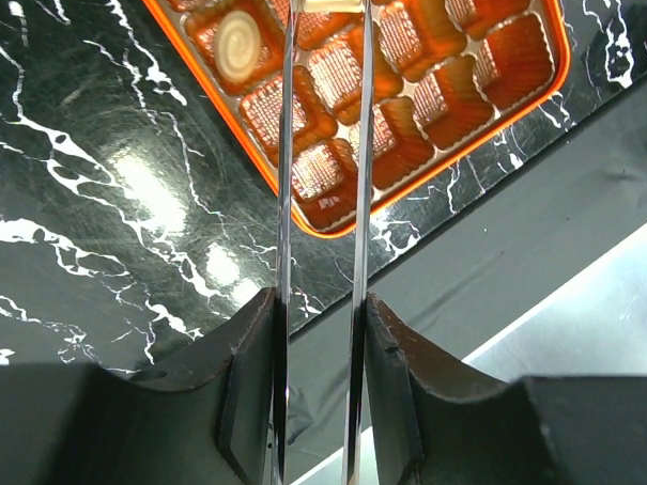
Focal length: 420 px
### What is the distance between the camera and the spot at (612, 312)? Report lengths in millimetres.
I'd estimate 398 millimetres.

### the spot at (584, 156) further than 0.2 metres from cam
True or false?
true

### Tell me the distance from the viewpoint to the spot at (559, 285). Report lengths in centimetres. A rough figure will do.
About 37 centimetres.

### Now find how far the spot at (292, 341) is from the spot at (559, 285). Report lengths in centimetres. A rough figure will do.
Straight line: 24 centimetres.

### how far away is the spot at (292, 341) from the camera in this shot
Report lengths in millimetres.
The camera is 324 millimetres from the spot at (292, 341).

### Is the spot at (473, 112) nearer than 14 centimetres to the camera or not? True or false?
false

